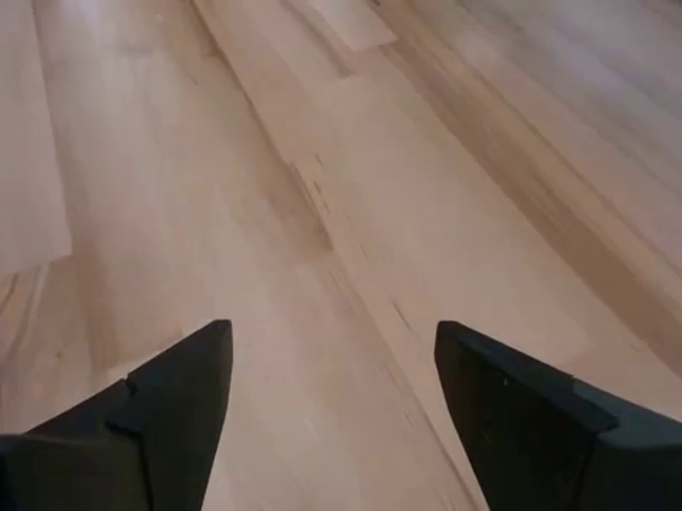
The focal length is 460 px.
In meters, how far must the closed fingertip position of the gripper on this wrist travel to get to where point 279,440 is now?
0.12

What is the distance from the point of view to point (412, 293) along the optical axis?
0.809 feet

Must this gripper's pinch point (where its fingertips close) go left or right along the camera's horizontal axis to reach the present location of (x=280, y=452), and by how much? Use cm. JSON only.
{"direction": "left", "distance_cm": 2.7}

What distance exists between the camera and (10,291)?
9.29 inches

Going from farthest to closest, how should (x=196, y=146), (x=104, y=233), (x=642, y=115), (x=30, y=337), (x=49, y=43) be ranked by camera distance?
1. (x=49, y=43)
2. (x=642, y=115)
3. (x=196, y=146)
4. (x=104, y=233)
5. (x=30, y=337)

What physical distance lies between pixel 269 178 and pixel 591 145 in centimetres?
20.9

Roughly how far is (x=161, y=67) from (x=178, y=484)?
13.88 inches

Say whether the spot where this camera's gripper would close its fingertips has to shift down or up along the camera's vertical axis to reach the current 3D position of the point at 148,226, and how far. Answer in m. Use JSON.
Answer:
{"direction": "up", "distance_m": 0.037}

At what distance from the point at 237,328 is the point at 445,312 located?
0.11 meters

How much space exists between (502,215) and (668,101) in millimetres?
167

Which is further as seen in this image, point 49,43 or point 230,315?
point 49,43

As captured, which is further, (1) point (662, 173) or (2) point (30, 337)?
(1) point (662, 173)

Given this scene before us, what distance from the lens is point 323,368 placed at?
0.22 metres

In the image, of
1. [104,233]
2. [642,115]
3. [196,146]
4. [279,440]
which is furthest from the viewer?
[642,115]

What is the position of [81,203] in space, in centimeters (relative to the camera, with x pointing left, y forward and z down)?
(16.0, 27.1, -3.2)

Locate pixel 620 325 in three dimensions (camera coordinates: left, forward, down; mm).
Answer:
(-138, 242, 35)

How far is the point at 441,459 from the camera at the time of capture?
0.20 metres

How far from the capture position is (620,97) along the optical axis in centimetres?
34.1

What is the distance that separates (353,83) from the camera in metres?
0.34

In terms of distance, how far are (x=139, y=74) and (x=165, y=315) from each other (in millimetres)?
214

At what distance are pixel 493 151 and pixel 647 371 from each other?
0.15 m

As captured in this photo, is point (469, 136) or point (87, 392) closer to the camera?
point (87, 392)

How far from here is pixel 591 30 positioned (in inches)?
15.23

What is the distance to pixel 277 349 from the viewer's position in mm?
226

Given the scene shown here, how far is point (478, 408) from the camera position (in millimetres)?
89

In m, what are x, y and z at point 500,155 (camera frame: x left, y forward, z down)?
(-0.101, 0.305, -0.064)

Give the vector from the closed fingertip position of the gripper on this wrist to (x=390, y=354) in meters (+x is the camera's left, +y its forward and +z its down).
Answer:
(-0.023, 0.118, 0.028)
